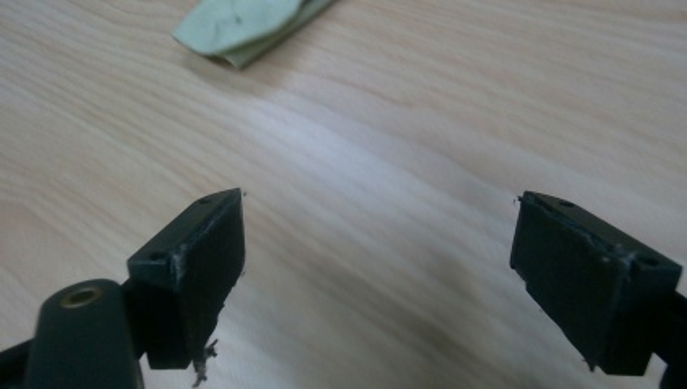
So how far is the point at (499,115) from the point at (39,255), in cm? 19.5
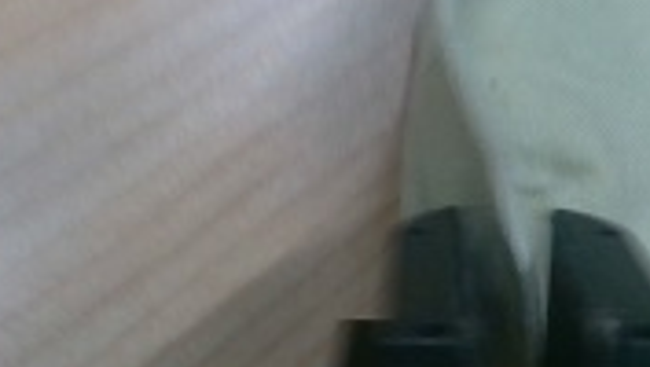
So how far is the point at (589,93) from the point at (504,82), in cm? 1.4
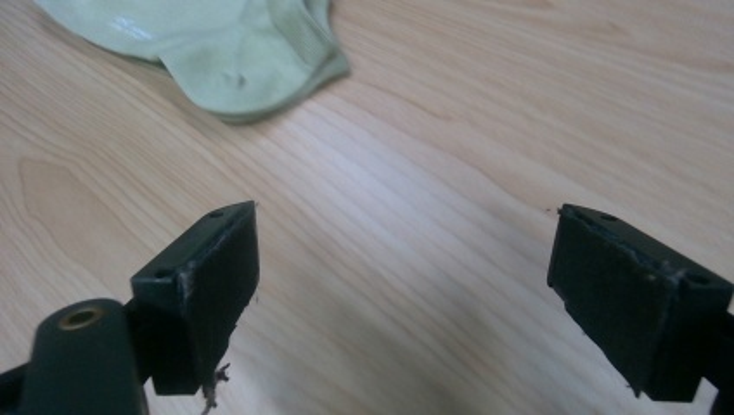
So how far is the point at (556,156) from the point at (153,147), in cm? 17.6
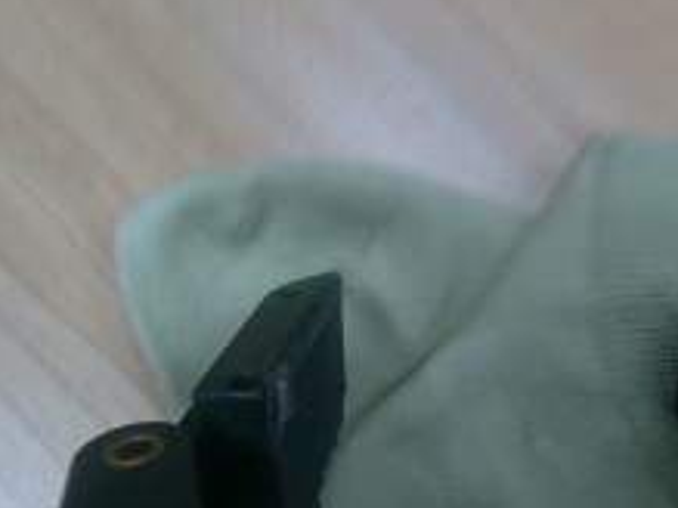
So how far is the point at (171,494) from the point at (44,292), in cm? 7.8
